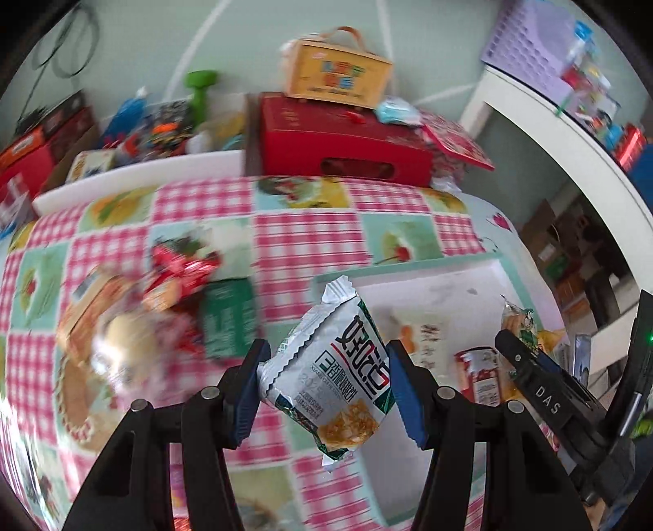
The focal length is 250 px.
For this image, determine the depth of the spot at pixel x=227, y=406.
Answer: 2.7 in.
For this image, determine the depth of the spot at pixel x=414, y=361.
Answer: 8.2 in.
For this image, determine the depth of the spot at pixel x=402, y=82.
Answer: 19.6 in.
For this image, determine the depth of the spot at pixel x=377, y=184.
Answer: 13.9 in.
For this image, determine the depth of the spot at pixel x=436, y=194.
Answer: 14.8 in.
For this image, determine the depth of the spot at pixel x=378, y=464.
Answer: 6.8 in.
